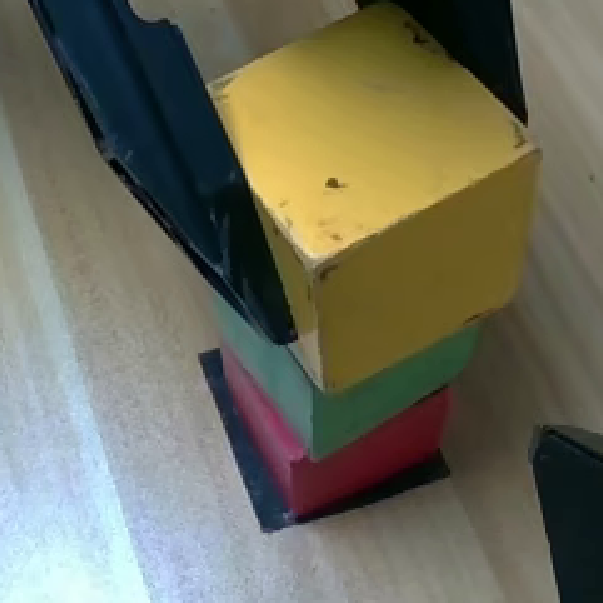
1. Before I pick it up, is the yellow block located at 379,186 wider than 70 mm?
nope
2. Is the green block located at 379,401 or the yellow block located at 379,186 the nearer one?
the yellow block
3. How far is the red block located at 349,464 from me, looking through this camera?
229 mm
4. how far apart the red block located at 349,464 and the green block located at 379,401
29 mm
